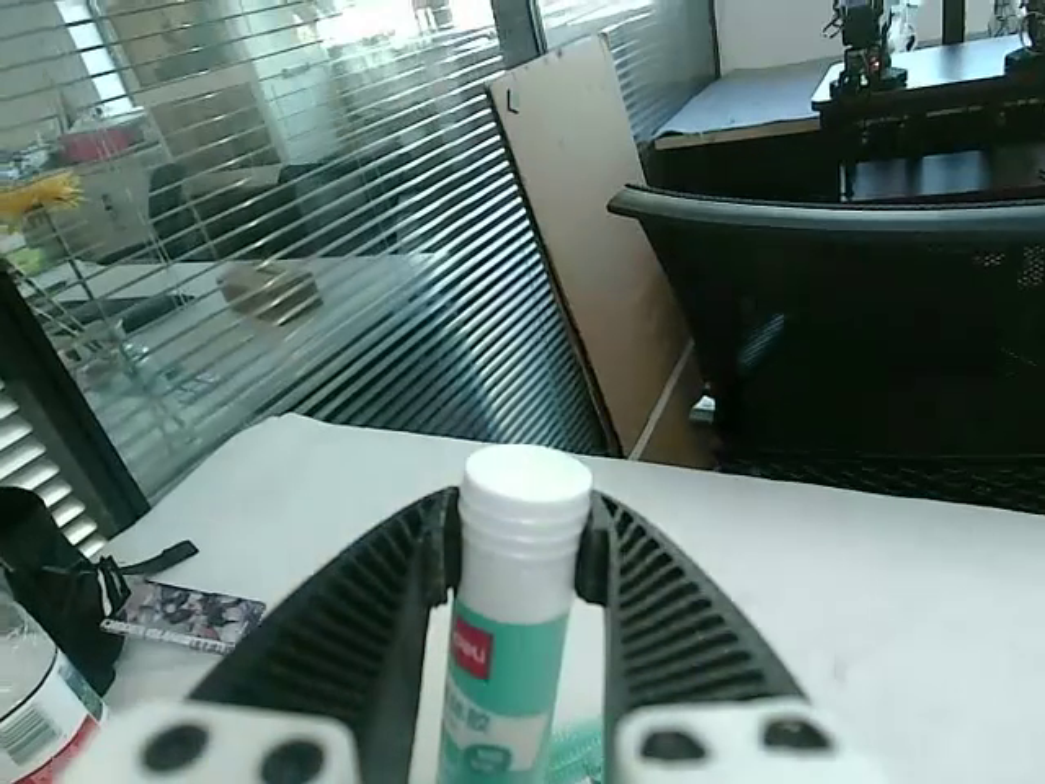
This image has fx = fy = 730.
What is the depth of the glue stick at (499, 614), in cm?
13.4
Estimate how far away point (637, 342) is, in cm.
131.2
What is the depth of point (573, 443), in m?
1.334
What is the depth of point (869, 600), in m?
0.439
